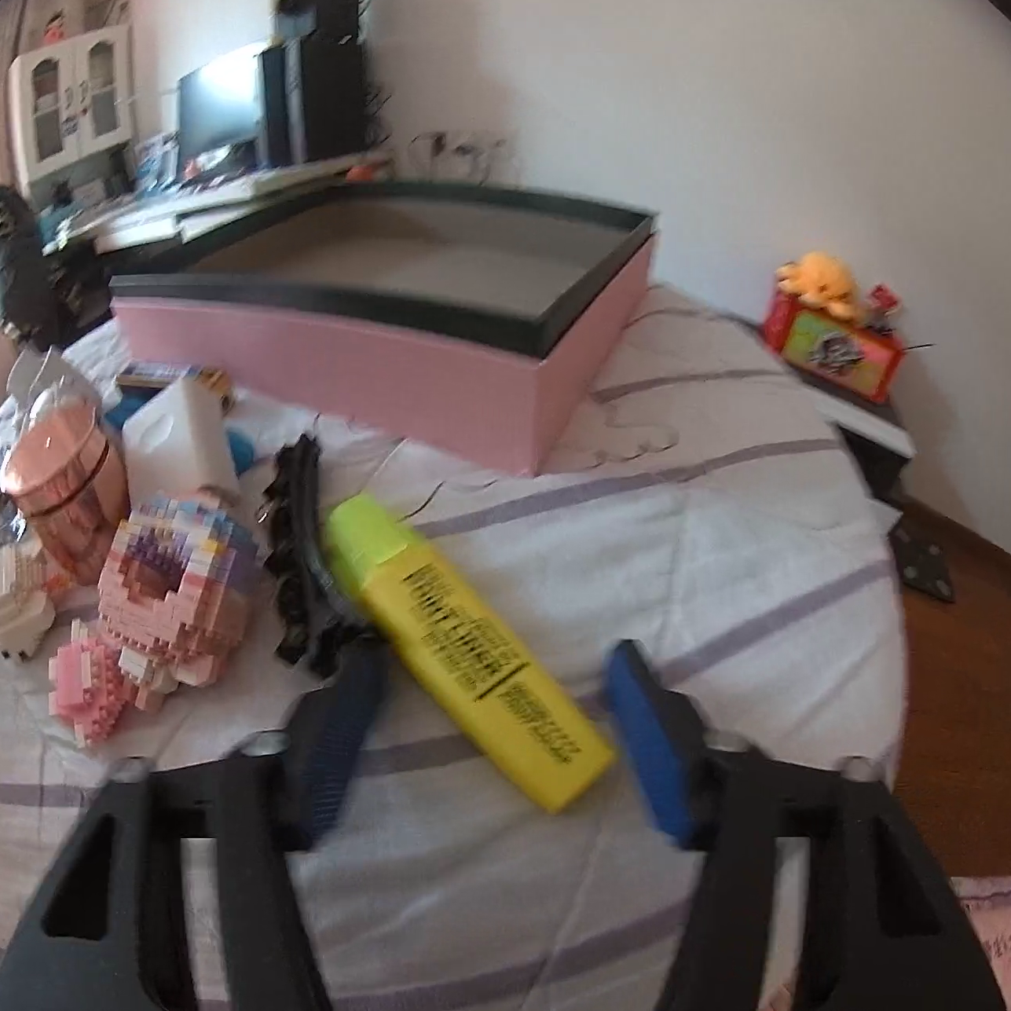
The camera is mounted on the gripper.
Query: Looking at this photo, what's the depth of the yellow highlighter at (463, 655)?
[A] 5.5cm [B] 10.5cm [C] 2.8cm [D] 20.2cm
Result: [B]
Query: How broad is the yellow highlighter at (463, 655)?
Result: 2.4cm
